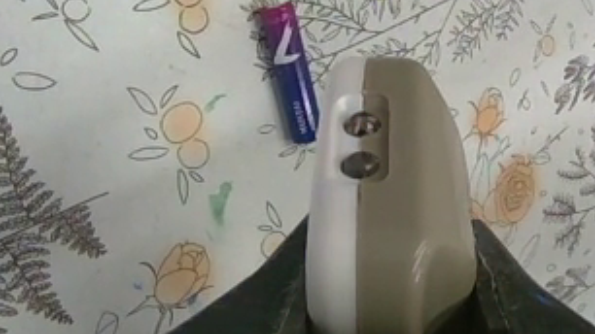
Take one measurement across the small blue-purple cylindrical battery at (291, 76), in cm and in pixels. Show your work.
Actual span: about 4.2 cm
Edges: (275, 6), (308, 143)
Span in the image = sqrt((308 - 275)^2 + (143 - 6)^2) = 141 px
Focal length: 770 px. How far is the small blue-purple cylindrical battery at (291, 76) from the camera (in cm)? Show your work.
Distance from the camera = focal length * actual span / span in the image = 770 * 4.2 / 141 = 22.9 cm
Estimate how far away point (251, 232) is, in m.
0.234
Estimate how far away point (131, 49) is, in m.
0.202
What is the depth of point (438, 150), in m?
0.107
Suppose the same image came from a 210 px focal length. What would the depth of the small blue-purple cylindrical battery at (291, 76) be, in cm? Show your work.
Distance from the camera = focal length * actual span / span in the image = 210 * 4.2 / 141 = 6.3 cm
